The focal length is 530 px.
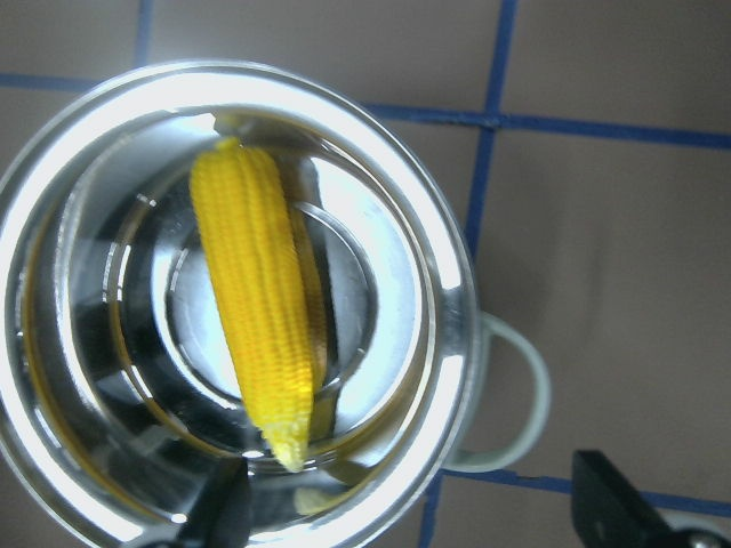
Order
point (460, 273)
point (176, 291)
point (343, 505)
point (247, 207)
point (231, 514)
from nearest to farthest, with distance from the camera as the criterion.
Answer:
point (231, 514) → point (460, 273) → point (343, 505) → point (247, 207) → point (176, 291)

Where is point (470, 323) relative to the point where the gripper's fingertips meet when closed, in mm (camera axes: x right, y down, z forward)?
(31, -37, 64)

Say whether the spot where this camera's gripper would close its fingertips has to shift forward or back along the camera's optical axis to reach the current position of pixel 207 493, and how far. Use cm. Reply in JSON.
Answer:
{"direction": "back", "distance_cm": 3.6}

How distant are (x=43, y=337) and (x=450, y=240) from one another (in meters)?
0.205

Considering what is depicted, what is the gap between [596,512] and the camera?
0.425ft

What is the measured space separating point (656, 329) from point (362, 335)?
0.620 feet

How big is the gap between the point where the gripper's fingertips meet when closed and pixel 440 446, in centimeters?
7.5

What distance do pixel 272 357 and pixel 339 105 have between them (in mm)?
136

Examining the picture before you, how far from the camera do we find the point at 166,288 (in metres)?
0.327

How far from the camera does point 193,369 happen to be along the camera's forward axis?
1.089 feet

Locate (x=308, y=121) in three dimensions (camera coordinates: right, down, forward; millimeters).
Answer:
(-25, -65, 226)

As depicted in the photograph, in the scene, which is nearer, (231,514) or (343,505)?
(231,514)

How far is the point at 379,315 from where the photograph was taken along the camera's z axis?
0.332 meters

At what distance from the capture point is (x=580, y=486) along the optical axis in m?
0.140

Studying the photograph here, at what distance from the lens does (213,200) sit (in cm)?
27.7

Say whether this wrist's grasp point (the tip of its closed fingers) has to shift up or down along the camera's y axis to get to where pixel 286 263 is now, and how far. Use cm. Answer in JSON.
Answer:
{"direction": "up", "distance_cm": 6.3}

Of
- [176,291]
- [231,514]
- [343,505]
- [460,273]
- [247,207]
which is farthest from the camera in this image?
[176,291]

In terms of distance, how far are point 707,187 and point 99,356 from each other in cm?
37.5

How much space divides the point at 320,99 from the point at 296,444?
18.2cm

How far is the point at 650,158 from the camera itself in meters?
0.333

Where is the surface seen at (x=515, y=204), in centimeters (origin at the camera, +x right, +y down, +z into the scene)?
(9.6, -4.5, 34.4)

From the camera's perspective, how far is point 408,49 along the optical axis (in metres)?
0.343

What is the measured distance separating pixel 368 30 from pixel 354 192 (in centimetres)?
11.3

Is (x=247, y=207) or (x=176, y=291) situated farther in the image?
(x=176, y=291)

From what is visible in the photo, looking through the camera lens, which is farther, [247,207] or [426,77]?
[426,77]

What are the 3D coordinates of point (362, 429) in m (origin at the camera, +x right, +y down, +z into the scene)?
(-0.003, 0.095, 0.324)

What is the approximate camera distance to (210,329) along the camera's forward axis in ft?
1.094
